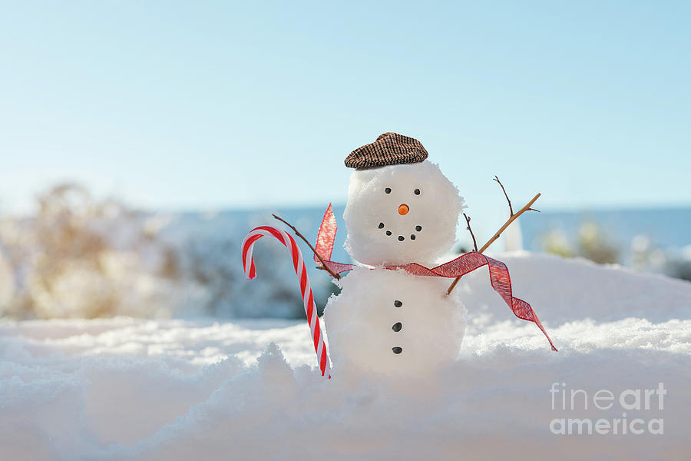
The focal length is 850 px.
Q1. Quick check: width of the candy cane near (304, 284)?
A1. I'd say 4.9 centimeters.

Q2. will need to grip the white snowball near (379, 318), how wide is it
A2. roughly 11.7 centimeters

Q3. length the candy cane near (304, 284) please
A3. Best guess, 14.3 centimeters.

